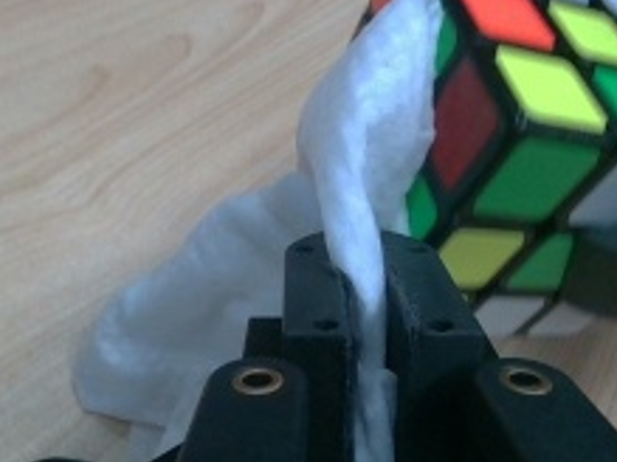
Q: What's the distance from my viewpoint to point (564, 23), in cm? No need to be exact.
A: about 14 cm
Q: Compute the depth of the white tissue at (238, 294) in camera coordinates. Use cm. No need to be exact.
A: about 13 cm
Q: What is the distance between the camera and point (325, 336), in cm? No need to be exact.
A: about 8 cm
Q: Find the distance between point (424, 328) and the camera. Use cm. No need to be exact.
A: about 8 cm
Q: Has point (319, 412) got more than 3.2 cm of space between it and the camera? Answer yes or no.
A: yes
Q: Point (564, 23) from the white tissue at (238, 294), distance, in cm? No need to be exact.
A: about 10 cm
